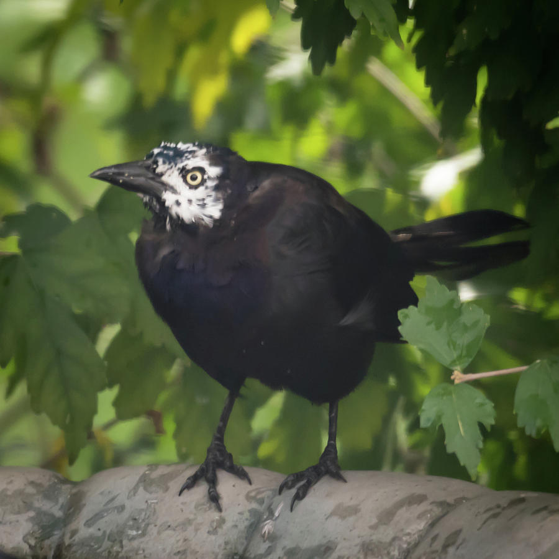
In the actual world, the spot at 218,78 is how far from the black bird at 283,276? Use a full sentence. The black bird at 283,276 lies at a distance from the spot at 218,78 of about 0.205 m.
how far apart the spot at 195,233 and the spot at 128,454
Use a full sentence. Measured point to point, the spot at 195,233 and the spot at 128,454 are 0.279 m apart.
From where this photo was taken, how far away is the black bird? Use a full sentence. Relative to the camera, the black bird sits at a depth of 0.617 m.
Okay, the spot at 195,233 versus the spot at 281,428: which one's closer to the camera? Use a full sentence. Of the spot at 195,233 and the spot at 281,428, nearest the camera position is the spot at 195,233.
